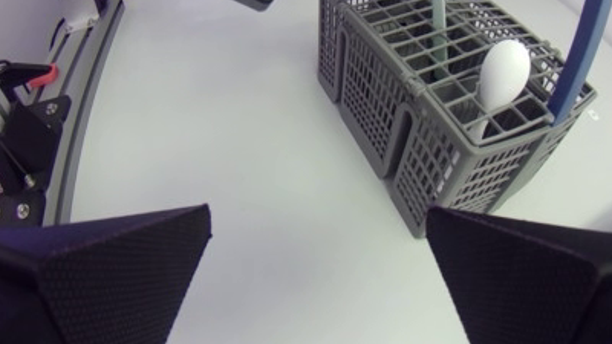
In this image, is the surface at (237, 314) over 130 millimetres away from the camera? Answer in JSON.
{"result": true}
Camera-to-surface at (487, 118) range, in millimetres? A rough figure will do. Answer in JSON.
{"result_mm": 178}
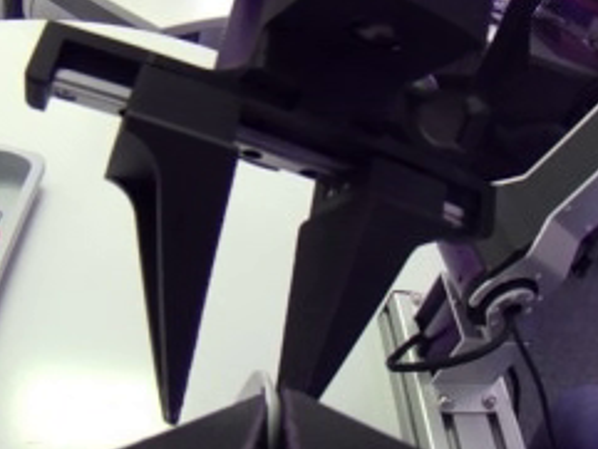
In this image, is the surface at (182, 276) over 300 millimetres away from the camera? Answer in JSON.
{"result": false}
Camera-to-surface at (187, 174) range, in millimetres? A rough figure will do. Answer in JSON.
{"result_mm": 147}
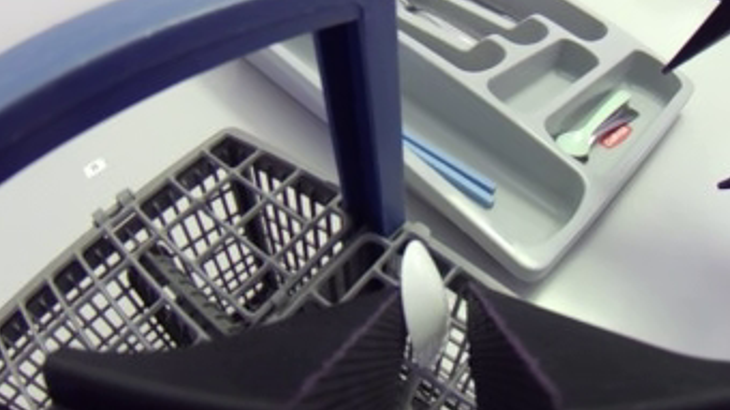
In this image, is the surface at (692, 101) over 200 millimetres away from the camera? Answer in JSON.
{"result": true}
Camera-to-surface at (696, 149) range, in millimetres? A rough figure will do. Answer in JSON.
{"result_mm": 349}
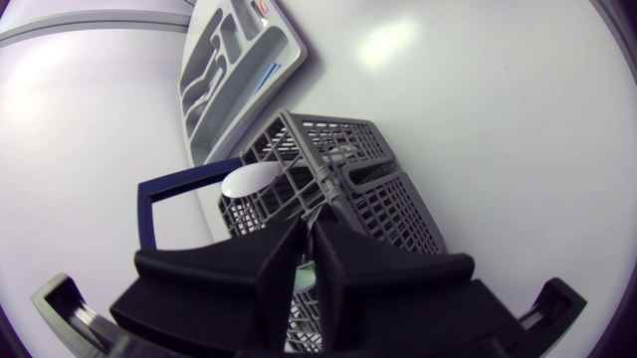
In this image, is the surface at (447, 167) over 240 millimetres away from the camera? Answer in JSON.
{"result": false}
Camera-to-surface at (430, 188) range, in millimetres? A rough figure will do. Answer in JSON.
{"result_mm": 190}
